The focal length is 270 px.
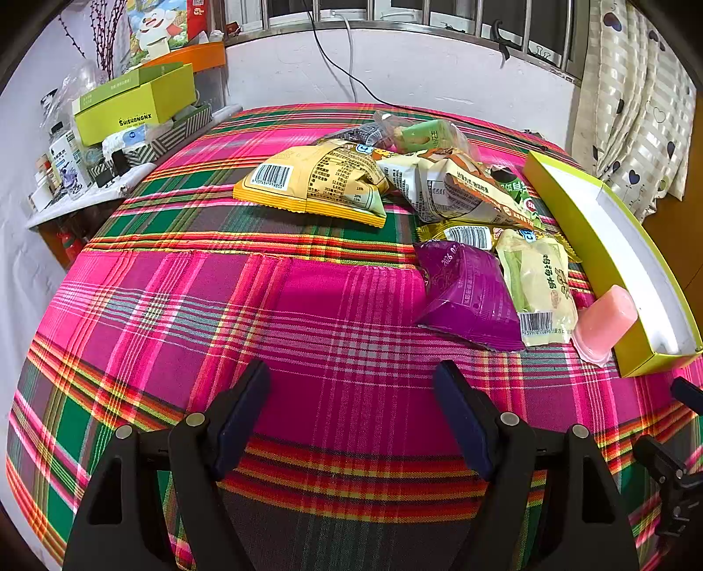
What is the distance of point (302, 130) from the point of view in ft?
1.099

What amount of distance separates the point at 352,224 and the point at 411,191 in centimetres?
4.8

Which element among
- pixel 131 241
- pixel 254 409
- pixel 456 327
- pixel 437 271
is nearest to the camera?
pixel 254 409

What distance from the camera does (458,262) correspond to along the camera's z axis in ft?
0.391

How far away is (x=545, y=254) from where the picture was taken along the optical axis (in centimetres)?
13.3

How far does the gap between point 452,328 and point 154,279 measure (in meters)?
0.193

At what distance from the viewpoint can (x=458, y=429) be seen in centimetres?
8.2

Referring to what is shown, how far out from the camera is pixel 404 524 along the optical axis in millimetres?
78

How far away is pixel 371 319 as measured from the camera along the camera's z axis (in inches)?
5.47

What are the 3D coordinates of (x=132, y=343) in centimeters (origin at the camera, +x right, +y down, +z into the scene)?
(-13.5, 3.0, 12.6)

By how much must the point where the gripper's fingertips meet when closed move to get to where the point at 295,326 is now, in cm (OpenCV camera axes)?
(-2.7, -1.9, 0.6)

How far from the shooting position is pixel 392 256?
167 mm

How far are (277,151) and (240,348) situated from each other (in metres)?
0.251

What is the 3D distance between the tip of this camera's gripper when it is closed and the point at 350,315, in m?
0.027

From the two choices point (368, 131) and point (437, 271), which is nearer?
point (437, 271)

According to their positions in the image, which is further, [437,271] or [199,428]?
[437,271]

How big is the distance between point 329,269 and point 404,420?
0.310 feet

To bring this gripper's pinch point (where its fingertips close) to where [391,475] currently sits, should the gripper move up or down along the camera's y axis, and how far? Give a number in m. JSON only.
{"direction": "down", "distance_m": 0.039}

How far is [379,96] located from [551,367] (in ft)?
2.385

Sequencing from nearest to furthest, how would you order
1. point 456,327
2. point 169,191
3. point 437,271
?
point 456,327 < point 437,271 < point 169,191

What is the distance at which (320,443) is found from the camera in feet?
0.332

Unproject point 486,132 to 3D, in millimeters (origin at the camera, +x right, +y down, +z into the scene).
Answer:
(250, -297, 381)

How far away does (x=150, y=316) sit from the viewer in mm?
139

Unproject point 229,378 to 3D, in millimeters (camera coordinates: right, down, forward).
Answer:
(-59, 41, 118)

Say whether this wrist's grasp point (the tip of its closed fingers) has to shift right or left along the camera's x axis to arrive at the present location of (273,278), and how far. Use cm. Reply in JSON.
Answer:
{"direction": "left", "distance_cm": 4.5}

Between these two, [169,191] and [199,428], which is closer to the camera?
[199,428]

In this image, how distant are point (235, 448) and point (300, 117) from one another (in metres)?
0.486
